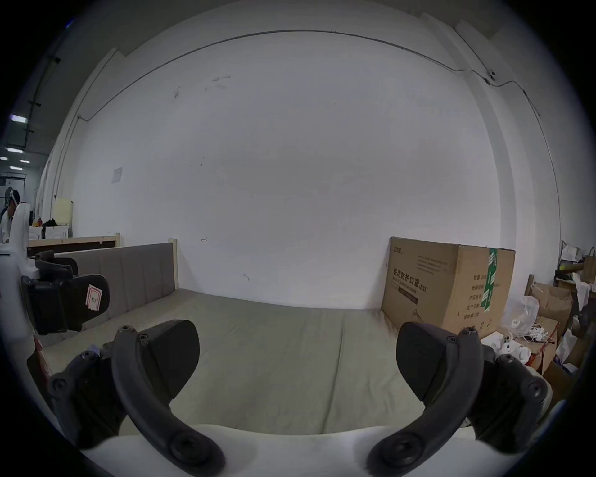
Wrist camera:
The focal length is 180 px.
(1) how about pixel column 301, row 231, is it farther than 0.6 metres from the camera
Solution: Yes.
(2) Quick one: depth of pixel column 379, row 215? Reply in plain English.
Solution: Seen from the camera, pixel column 379, row 215 lies at a depth of 1.037 metres.
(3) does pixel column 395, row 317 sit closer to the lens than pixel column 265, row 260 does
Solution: Yes.
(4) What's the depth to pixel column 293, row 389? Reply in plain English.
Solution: The range from the camera to pixel column 293, row 389 is 0.419 metres.
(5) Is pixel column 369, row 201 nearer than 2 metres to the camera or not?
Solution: Yes.
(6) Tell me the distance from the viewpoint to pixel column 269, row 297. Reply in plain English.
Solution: As far as I can tell, pixel column 269, row 297 is 1.109 metres from the camera.
